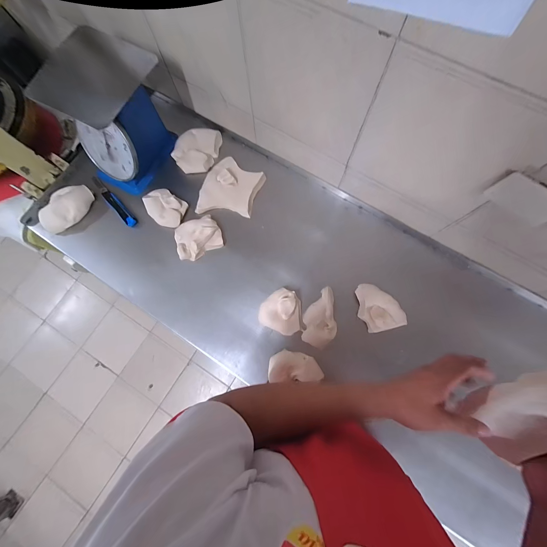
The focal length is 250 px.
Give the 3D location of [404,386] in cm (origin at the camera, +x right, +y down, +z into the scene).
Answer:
(17.8, 15.4, 34.4)

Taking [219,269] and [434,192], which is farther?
[219,269]

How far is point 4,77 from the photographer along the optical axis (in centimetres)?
80.7

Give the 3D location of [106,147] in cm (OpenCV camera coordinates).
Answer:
(-48.7, -36.7, 73.8)

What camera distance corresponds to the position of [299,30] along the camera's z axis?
0.446m

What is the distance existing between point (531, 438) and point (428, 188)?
1.593 ft

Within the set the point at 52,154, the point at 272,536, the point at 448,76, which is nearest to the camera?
the point at 272,536

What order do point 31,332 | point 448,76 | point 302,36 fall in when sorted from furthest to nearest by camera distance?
point 31,332 > point 302,36 > point 448,76

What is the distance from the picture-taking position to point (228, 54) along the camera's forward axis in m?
0.570

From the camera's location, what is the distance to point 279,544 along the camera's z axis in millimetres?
166

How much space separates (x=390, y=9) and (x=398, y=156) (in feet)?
0.835

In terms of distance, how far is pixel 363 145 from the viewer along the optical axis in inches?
22.58

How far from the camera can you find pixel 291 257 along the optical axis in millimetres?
772

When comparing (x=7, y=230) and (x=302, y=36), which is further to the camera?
(x=7, y=230)

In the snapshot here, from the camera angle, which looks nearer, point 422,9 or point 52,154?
point 422,9

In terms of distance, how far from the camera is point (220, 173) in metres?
0.783

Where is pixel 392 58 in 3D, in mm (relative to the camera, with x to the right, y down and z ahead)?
(187, -339, 398)

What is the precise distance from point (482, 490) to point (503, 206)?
677 millimetres

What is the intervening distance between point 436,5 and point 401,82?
0.102 metres

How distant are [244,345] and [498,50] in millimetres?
718

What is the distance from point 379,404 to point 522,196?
0.454m

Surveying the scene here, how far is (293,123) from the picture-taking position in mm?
657

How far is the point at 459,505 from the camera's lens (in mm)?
631
